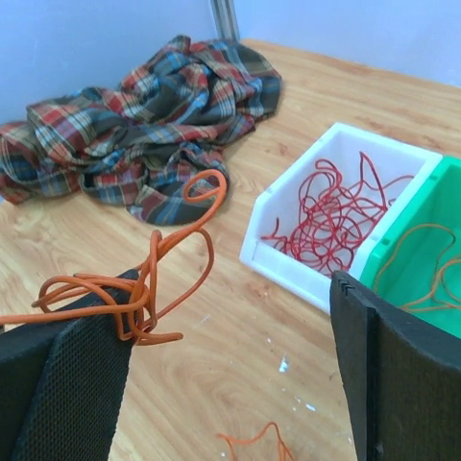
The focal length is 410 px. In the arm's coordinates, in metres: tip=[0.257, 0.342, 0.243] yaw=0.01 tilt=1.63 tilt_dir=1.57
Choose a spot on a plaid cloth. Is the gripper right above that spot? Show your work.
Plaid cloth: pixel (119, 143)
Where the gripper would land: (293, 460)
Error right in the image ≈ -0.190 m
Error up in the image ≈ 0.352 m
Image right, in the arm's axes = (cos(yaw), sin(yaw)) = (cos(0.01), sin(0.01)) = (1.000, 0.010)
Image up, in the arm's axes = (-sin(yaw), cos(yaw)) = (-0.010, 1.000)
Move = error right × image right + error up × image up = -0.190 × (1.000, 0.010) + 0.352 × (-0.010, 1.000) = (-0.194, 0.350) m
Goal = tip + move = (0.257, 0.342) + (-0.194, 0.350) = (0.063, 0.692) m
Distance to move = √((-0.194)² + 0.350²) = 0.400 m
Lined up (within 0.02 m)? 0.400 ≥ 0.02, so no
